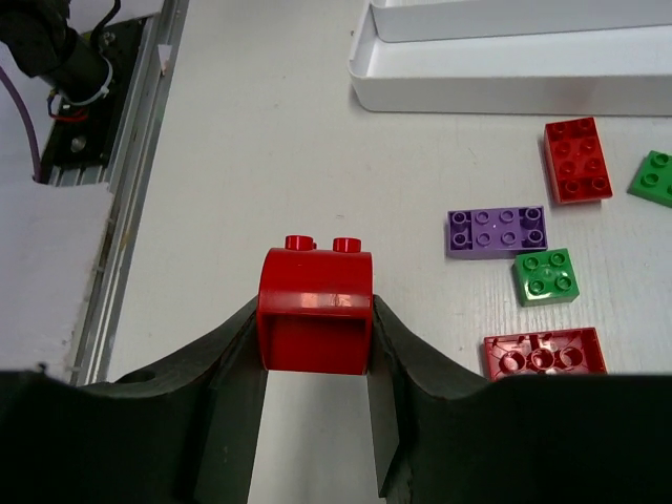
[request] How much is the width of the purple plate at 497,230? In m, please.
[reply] That'd be about 0.035 meters.
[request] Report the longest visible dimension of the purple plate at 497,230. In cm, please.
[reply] Around 6.6 centimeters long.
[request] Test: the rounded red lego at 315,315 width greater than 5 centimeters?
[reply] No
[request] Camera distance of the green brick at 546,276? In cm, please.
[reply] Depth: 26.3 centimeters.
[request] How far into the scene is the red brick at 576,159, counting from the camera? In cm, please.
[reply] Approximately 28.3 centimeters.
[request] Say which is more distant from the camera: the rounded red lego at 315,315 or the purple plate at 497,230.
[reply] The purple plate is further.
